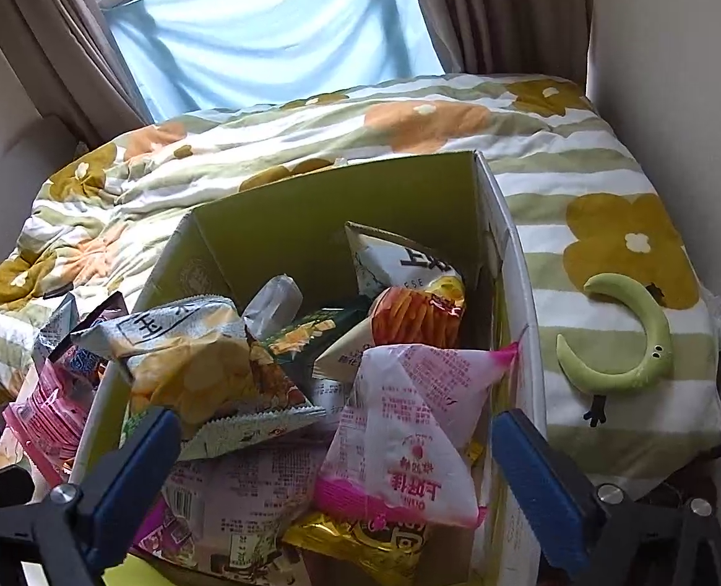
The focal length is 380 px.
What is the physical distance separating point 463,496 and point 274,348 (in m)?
0.15

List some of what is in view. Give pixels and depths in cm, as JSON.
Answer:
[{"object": "green box", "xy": [296, 206], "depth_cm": 30.3}]

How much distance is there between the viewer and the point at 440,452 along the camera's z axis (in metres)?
0.14

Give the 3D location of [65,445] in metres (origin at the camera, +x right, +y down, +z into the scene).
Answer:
(-0.315, 0.163, 0.292)

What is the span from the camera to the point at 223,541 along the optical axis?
160 mm

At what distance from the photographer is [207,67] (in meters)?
1.29

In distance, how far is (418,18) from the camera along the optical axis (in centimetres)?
111.1

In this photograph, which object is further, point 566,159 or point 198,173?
point 198,173

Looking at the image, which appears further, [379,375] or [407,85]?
[407,85]

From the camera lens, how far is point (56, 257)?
904 millimetres

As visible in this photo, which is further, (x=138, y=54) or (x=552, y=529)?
(x=138, y=54)

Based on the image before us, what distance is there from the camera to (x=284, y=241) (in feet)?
1.07

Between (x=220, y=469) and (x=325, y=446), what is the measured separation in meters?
0.06

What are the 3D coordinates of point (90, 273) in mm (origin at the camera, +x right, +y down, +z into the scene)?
(-772, -64, 890)

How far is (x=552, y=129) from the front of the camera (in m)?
0.74

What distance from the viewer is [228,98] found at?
4.596 feet

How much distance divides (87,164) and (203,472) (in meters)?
1.41

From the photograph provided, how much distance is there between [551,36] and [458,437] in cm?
134.1
